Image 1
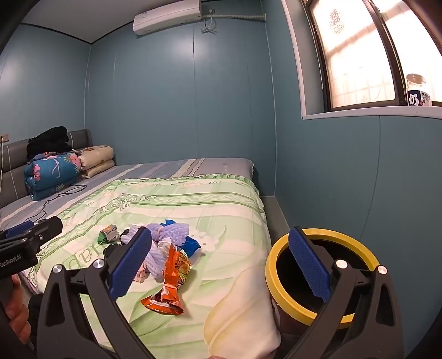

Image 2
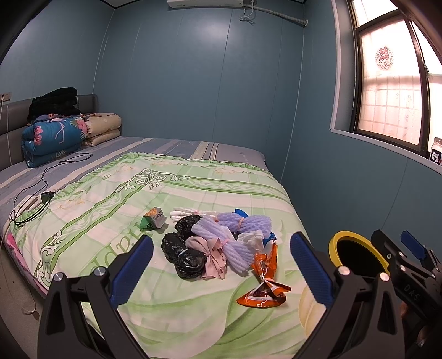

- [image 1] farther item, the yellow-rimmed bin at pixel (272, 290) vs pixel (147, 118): pixel (147, 118)
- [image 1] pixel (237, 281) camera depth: 1 ft
